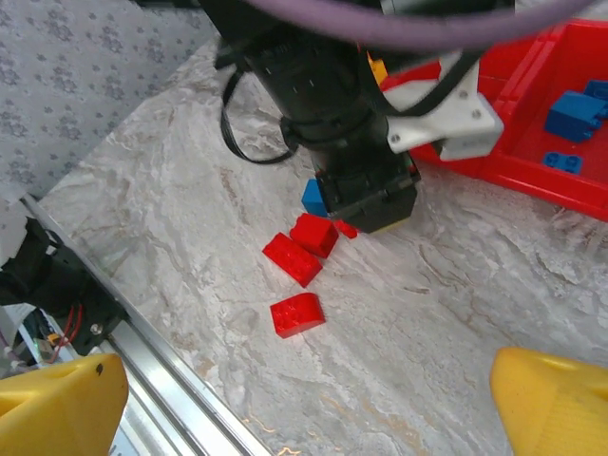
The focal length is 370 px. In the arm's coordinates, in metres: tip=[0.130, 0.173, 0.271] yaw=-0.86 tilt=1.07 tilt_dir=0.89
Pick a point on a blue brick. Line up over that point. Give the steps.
Blue brick: pixel (313, 203)
Spot straight below the gripper: (412, 444)
Gap right in the picture ≈ -0.064 m
Gap up in the picture ≈ 0.236 m
Picture right, in the arm's axes = (cos(yaw), sin(yaw)) = (cos(-0.86), sin(-0.86)) = (0.652, -0.758)
Picture up, in the arm's axes = (-sin(yaw), cos(yaw)) = (0.758, 0.652)
Move = gap right × picture right + gap up × picture up = -0.064 × (0.652, -0.758) + 0.236 × (0.758, 0.652) = (0.137, 0.202) m
New position = tip + move = (0.130, 0.173) + (0.137, 0.202) = (0.267, 0.375) m
Length of the move = √(0.137² + 0.202²) = 0.244 m
Already lined up (within 0.02 m)? 0.244 ≥ 0.02, so no
